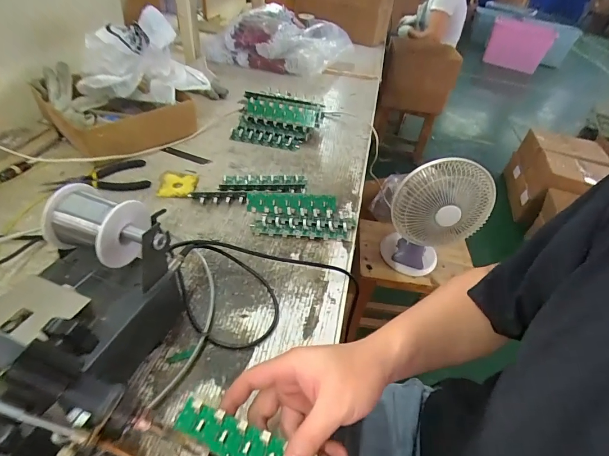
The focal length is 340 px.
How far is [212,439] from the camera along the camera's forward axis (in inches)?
10.30

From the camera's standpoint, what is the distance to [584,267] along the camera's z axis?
0.268 meters

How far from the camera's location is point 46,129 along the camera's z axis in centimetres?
59.1

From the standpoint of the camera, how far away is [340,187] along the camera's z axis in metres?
0.588

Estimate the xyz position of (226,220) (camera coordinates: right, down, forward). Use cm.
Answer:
(-11.4, -1.1, 50.4)

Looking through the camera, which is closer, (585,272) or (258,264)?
(585,272)

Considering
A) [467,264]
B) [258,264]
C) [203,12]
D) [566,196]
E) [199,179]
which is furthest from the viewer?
[566,196]

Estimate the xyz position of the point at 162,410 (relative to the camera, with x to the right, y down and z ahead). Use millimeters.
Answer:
(-131, 167, 317)

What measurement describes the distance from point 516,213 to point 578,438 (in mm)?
1566

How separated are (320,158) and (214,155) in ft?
0.639

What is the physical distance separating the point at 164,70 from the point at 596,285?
70.4cm

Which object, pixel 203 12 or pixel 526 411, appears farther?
pixel 203 12

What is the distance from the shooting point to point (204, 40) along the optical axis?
3.053ft

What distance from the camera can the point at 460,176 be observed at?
0.676m

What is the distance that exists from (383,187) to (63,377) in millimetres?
1174

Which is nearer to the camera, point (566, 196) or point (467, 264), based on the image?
point (467, 264)

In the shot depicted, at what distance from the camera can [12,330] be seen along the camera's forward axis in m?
0.264

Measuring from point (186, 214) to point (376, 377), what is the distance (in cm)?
35.7

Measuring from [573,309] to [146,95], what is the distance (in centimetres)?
72.9

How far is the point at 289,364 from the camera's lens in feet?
0.927

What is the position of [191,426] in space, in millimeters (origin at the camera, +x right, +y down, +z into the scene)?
(-86, 152, 264)

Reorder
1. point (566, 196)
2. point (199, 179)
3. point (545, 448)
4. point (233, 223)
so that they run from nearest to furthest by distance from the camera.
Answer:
point (545, 448) < point (233, 223) < point (199, 179) < point (566, 196)

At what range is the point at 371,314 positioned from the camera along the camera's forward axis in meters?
1.091
